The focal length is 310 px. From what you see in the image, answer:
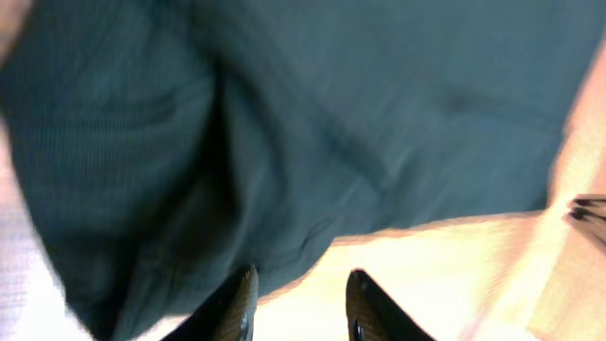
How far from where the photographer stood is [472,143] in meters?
0.283

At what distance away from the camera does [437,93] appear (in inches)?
9.05

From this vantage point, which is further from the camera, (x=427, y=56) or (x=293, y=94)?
(x=427, y=56)

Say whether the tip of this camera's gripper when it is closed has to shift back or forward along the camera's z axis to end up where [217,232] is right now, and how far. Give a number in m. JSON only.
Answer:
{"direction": "forward", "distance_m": 0.054}

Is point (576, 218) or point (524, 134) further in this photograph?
point (576, 218)

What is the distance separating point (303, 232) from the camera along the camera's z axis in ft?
0.616

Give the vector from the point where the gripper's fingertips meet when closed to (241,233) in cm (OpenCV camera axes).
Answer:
(-3.1, -0.2, 6.4)

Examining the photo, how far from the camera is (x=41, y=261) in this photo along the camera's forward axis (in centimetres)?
11.3

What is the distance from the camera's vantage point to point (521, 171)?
1.252 feet

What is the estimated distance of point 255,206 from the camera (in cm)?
16.1

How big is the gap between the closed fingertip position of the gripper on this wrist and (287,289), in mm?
111

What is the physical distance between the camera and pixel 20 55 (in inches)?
3.67

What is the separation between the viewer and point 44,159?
0.342ft

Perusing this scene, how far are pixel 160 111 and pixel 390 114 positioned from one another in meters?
0.142

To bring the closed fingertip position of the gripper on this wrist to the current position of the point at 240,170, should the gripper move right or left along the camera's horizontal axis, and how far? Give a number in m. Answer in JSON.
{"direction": "left", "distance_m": 0.029}

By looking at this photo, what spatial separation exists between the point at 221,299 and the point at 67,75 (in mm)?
91

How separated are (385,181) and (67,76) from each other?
7.42 inches

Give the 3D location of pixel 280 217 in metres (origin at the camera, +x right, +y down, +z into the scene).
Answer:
(-0.013, 0.026, 0.173)

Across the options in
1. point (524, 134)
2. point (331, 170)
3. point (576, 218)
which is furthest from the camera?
point (576, 218)

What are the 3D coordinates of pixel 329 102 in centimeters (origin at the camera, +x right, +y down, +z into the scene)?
(1.4, -3.8, 17.1)

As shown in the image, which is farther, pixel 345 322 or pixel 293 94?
pixel 345 322

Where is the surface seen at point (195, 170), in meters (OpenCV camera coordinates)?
(-0.049, -0.001, 0.139)

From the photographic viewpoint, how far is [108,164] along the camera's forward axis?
4.60 inches

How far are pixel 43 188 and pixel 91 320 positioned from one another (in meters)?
0.062

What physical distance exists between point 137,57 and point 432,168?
0.226 metres

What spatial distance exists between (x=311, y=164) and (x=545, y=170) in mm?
435

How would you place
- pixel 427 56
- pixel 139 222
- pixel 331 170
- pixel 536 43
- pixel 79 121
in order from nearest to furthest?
pixel 79 121, pixel 139 222, pixel 331 170, pixel 427 56, pixel 536 43
